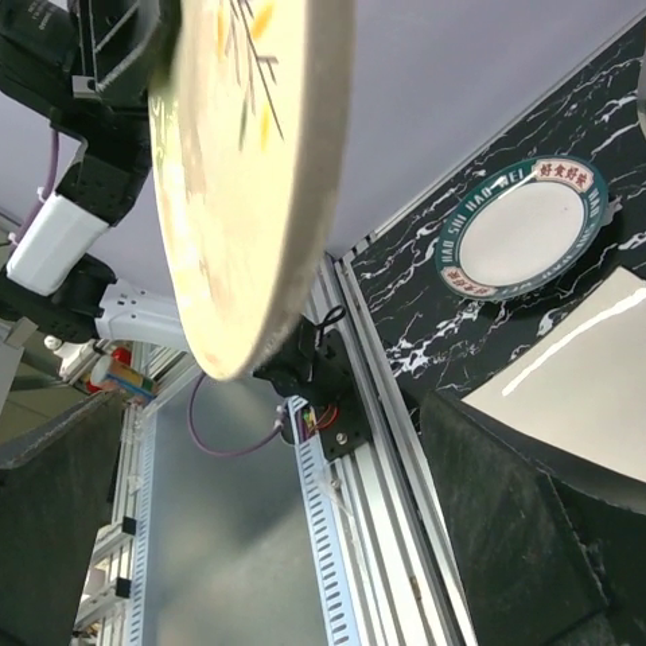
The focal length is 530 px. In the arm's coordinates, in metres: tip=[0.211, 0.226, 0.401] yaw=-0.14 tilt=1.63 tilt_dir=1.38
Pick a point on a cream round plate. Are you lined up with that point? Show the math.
Cream round plate: at (249, 106)
Going straight down, the gripper lands: right of the image
Offset right in the image ≈ 0.039 m (measured parallel to the ground, though from here the point appears left of the landing spot)
Offset up in the image ≈ 0.046 m
Image right, in the arm's axes = (cos(yaw), sin(yaw)) = (cos(-0.14), sin(-0.14)) = (0.990, -0.140)
Image up, in the arm's axes = (-sin(yaw), cos(yaw)) = (0.140, 0.990)
Move = offset right · image right + offset up · image up = 0.039 · (0.990, -0.140) + 0.046 · (0.140, 0.990) = (0.045, 0.040) m
New position = tip + move = (0.211, 0.226) + (0.045, 0.040) = (0.256, 0.266) m
Distance to move = √(0.045² + 0.040²) = 0.060 m
Lined up (within 0.02 m)? 0.060 ≥ 0.02, so no
